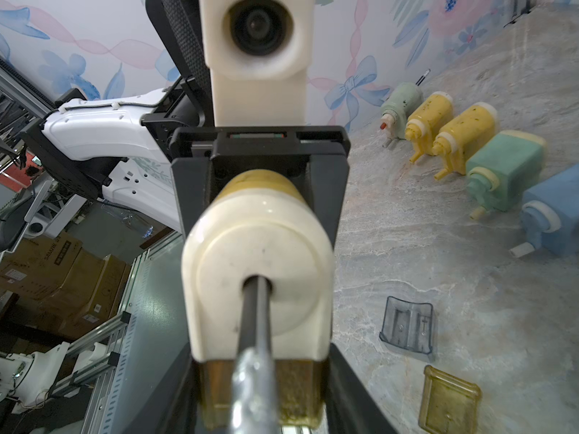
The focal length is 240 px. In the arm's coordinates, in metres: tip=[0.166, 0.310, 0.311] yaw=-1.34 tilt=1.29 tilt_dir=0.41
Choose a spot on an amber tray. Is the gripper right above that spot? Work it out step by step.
Amber tray: pixel (297, 391)
Spot straight below the gripper: (268, 356)
Gap right in the picture ≈ 0.014 m
Gap up in the picture ≈ -0.013 m
Picture right, in the arm's axes = (cos(yaw), sin(yaw)) = (cos(-1.34), sin(-1.34)) = (0.229, -0.973)
Picture up, in the arm's axes = (-sin(yaw), cos(yaw)) = (0.973, 0.229)
Move = gap right * picture right + gap up * picture up = 0.014 * (0.229, -0.973) + (-0.013) * (0.973, 0.229) = (-0.009, -0.017) m
Goal = tip + move = (0.166, 0.310) + (-0.009, -0.017) = (0.157, 0.293) m
Distance to move = sqrt((-0.009)^2 + (-0.017)^2) = 0.019 m
Lined up (within 0.02 m)? 0.019 < 0.02, so yes
